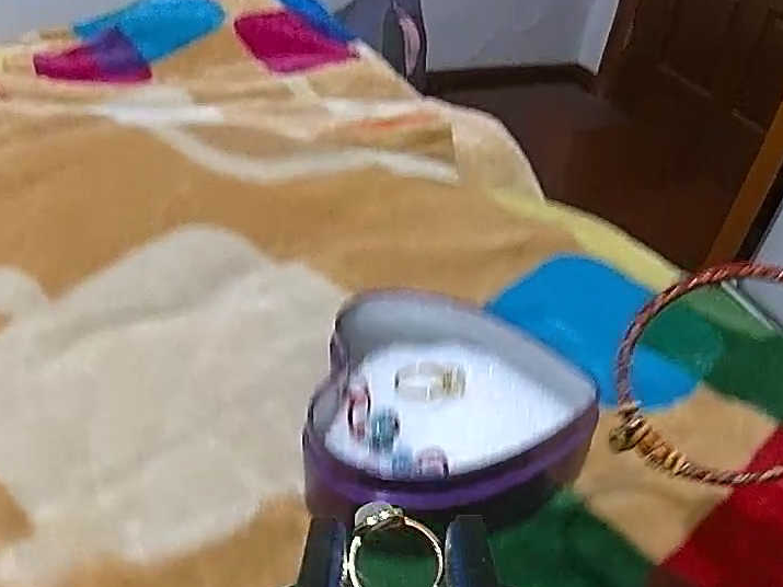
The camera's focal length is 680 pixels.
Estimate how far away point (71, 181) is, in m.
0.293
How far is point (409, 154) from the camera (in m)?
0.493
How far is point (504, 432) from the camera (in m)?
0.221
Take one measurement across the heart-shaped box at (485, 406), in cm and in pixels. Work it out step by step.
Actual span ≈ 9.4 cm
Edge pixels: (311, 401), (598, 410)
Apparent span = √((598 - 311)² + (410 - 401)²) = 287 px
